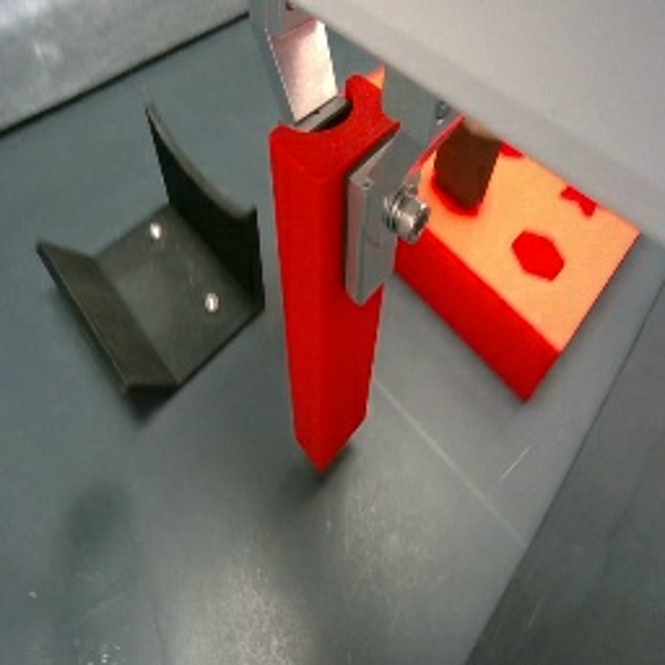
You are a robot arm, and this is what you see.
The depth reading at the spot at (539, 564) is 22.0 cm.
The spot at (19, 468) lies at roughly 24.7 cm from the camera.
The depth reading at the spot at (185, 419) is 26.6 cm.
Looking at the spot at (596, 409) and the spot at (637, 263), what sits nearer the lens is the spot at (596, 409).
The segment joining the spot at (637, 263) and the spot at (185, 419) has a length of 37.7 cm.
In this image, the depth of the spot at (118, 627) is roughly 21.2 cm.
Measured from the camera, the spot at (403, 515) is 24.5 cm away.
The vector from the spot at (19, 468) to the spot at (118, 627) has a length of 10.1 cm.
